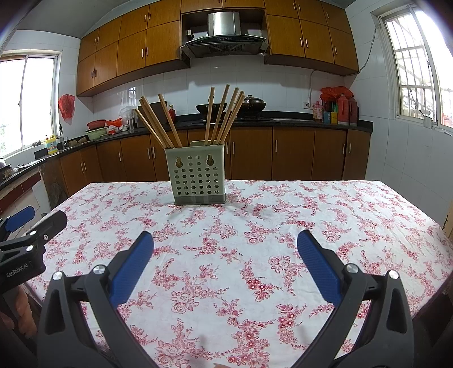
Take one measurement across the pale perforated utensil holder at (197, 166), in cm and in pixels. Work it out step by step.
Actual span: about 12.5 cm
Edges: (169, 174), (224, 171)
Span in pixels = sqrt((224 - 169)^2 + (174 - 171)^2) = 55 px
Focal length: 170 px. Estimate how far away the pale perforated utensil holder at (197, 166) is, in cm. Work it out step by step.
Depth = focal length * actual span / span in pixels = 170 * 12.5 / 55 = 38.6 cm
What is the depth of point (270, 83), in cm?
171.3
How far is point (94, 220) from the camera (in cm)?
33.1
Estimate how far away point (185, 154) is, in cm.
35.7
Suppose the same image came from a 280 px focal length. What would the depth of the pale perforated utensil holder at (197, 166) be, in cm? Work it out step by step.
Depth = focal length * actual span / span in pixels = 280 * 12.5 / 55 = 63.6 cm
